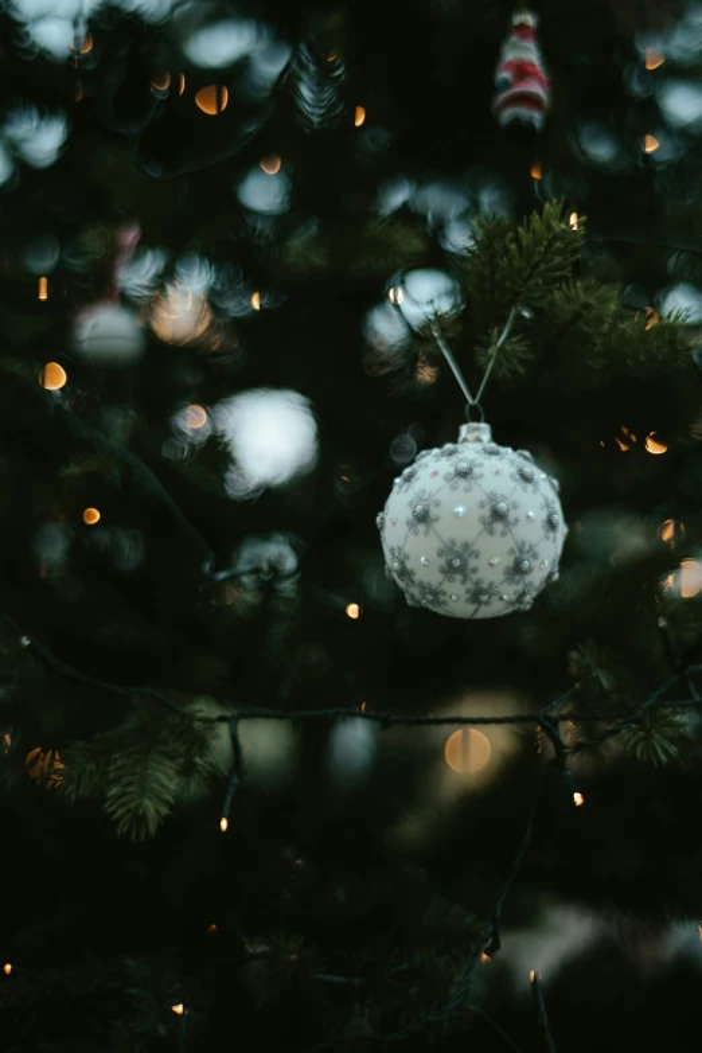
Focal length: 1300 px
What width must the gripper clear to close on the red and white ornament near 521,77, in inches? Roughly is fine. Answer: About 2 in.
Please tell me the depth of the red and white ornament near 521,77 as seen from the camera. (in inches) Roughly is fine. Answer: Around 43 in.
How long is the red and white ornament near 521,77 please, in inches? Roughly is fine. Answer: Approximately 4 in.
